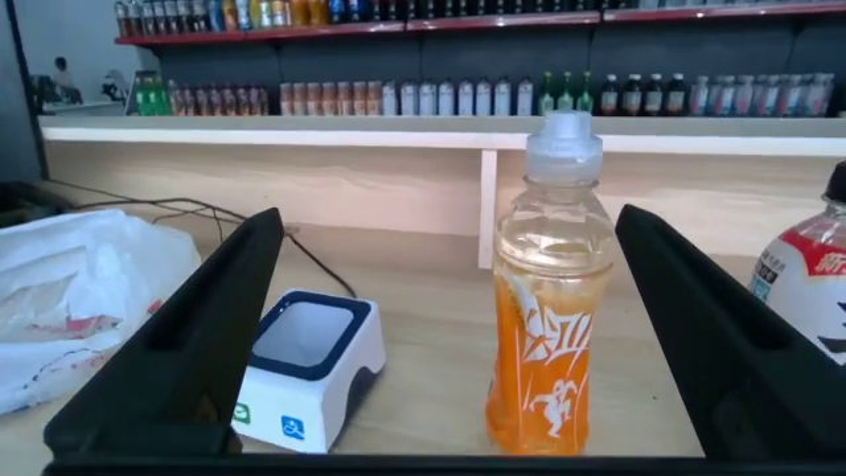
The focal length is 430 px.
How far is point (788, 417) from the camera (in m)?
0.07
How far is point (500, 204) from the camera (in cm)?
57.8
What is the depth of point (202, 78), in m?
2.29
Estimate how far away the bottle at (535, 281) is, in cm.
21.3
